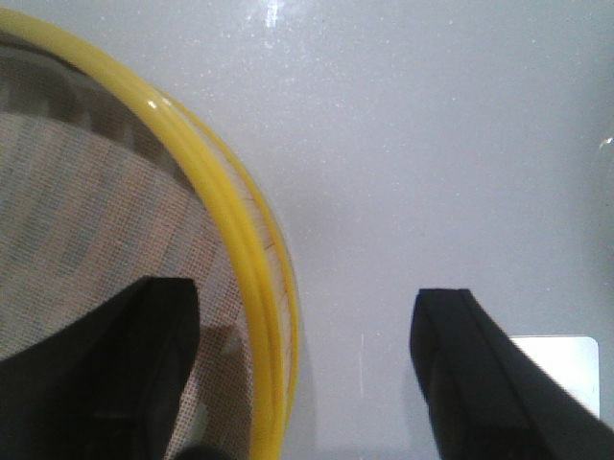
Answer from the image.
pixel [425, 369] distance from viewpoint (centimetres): 9.8
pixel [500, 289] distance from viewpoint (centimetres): 18.4
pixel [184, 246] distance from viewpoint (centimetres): 16.1
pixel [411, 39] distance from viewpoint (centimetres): 18.8
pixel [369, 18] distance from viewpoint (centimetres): 18.9
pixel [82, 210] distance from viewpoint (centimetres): 16.6
